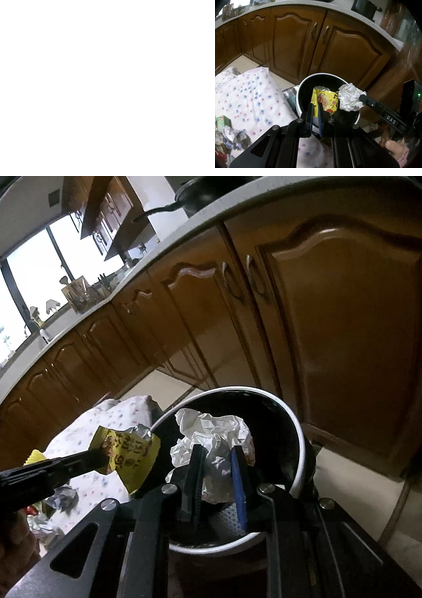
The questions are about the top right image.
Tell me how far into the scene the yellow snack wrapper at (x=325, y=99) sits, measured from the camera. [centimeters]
13.1
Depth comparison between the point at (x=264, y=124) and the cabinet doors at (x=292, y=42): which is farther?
cabinet doors at (x=292, y=42)
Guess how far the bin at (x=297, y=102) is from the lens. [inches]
7.2
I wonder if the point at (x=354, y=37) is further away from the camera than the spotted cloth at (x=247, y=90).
yep
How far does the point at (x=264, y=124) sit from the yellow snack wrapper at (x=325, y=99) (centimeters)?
15.5
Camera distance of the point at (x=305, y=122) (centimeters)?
7.7
